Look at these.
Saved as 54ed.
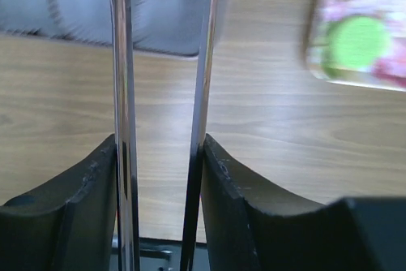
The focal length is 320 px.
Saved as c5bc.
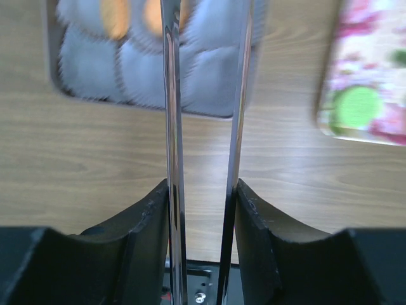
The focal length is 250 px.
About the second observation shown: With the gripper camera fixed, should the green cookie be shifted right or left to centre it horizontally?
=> left
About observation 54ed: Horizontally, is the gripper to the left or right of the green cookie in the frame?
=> left
